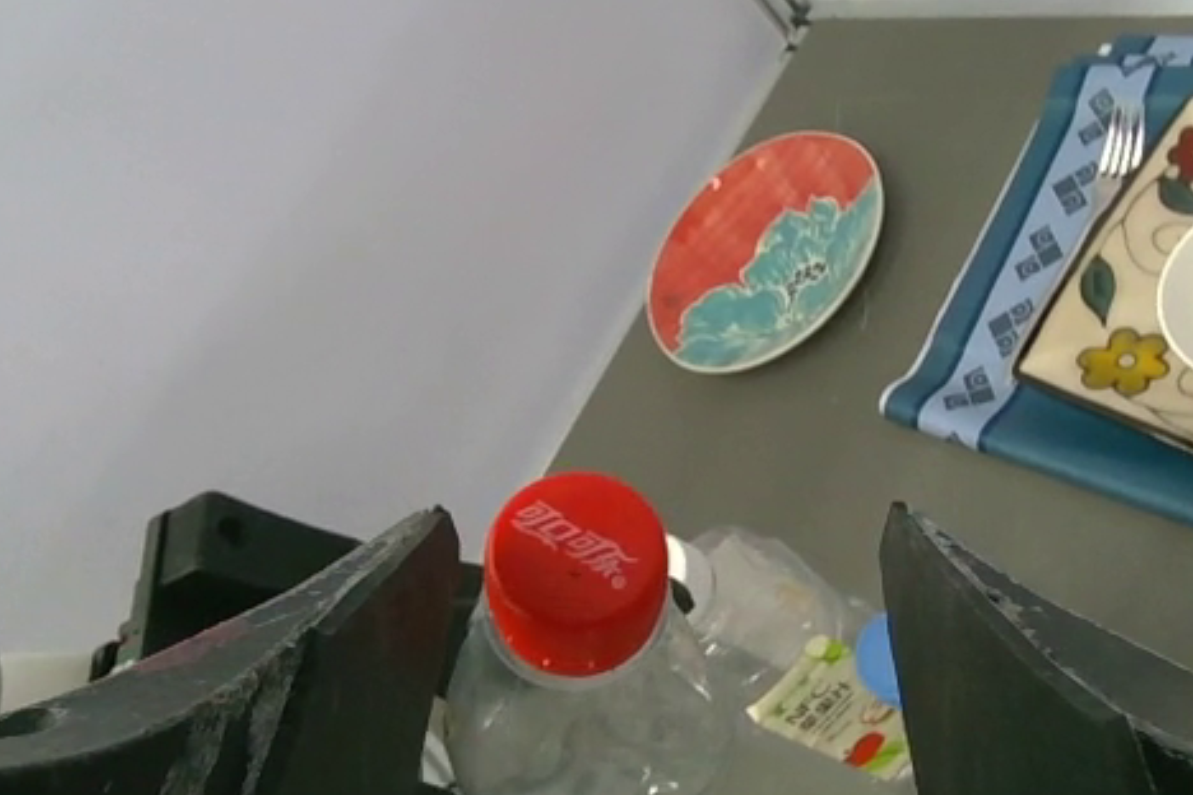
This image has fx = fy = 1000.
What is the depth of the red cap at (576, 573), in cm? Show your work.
Actual size ≈ 3.2 cm
Opposite edges: (576, 472), (576, 673)
Size in pixels = 673 − 472 = 201 px
Depth = focal length × actual size ÷ size in pixels = 1000 × 3.2 ÷ 201 = 15.9 cm
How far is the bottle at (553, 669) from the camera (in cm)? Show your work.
Actual size ≈ 4.9 cm
Opposite edges: (449, 708), (683, 621)
Size in pixels = √((683 − 449)² + (708 − 621)²) = 250 px
Depth = focal length × actual size ÷ size in pixels = 1000 × 4.9 ÷ 250 = 19.6 cm
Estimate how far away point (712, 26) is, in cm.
93.3
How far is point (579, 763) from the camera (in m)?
0.19
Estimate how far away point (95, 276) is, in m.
0.67
